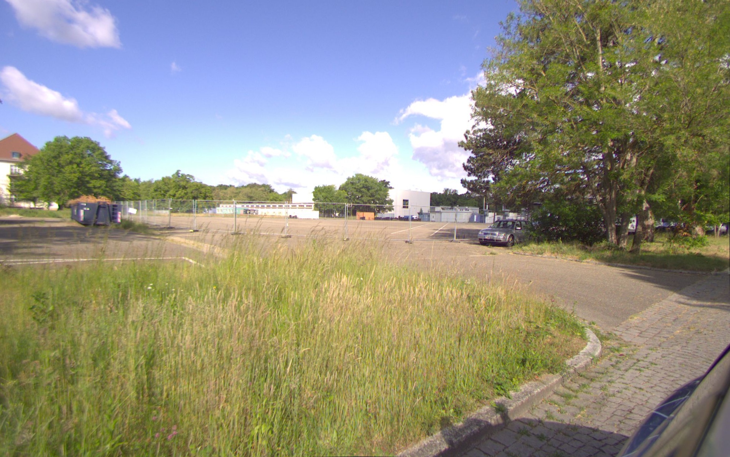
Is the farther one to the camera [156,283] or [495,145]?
[495,145]

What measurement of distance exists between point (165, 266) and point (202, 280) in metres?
2.70

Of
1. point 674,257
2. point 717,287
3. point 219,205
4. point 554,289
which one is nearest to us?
point 554,289

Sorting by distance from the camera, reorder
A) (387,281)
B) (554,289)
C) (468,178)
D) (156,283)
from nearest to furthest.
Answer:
1. (156,283)
2. (387,281)
3. (554,289)
4. (468,178)

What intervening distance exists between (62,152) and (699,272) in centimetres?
7862

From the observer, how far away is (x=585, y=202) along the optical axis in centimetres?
1666

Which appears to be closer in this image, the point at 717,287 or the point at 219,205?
the point at 717,287

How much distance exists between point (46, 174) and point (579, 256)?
257 ft

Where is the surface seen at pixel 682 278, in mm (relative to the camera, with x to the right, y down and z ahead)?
(8824, 1441, 10328)

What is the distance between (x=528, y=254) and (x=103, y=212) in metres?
27.1

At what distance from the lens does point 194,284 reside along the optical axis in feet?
15.8

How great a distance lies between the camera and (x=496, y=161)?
78.2 feet

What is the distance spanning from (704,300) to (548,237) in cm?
1014

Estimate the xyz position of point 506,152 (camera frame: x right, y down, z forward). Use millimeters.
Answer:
(9168, -4291, 23594)

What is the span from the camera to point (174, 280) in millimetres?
5086

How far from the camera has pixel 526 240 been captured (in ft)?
60.8

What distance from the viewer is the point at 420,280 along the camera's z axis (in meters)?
6.35

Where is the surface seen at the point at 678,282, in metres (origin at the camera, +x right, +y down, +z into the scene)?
(8.22, 1.45, 9.74)

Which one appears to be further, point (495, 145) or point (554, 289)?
point (495, 145)

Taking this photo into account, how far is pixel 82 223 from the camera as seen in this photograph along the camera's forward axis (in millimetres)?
25589

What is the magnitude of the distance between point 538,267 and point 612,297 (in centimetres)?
398

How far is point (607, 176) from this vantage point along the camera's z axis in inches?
633

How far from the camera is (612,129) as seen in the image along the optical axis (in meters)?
13.8
